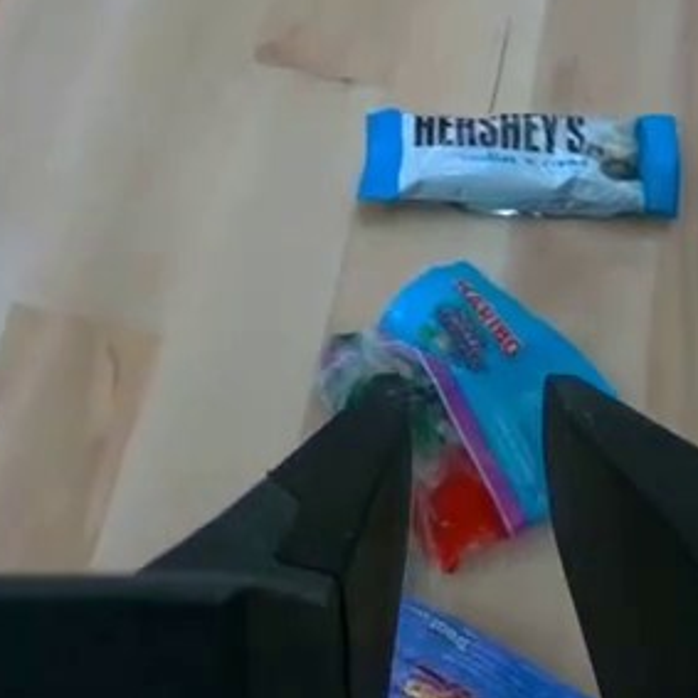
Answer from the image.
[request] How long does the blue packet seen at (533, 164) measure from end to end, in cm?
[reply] I'd say 9.4 cm.
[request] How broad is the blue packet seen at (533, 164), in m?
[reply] I'd estimate 0.030 m.
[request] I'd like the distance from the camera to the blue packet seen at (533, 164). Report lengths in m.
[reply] 0.232 m from the camera.
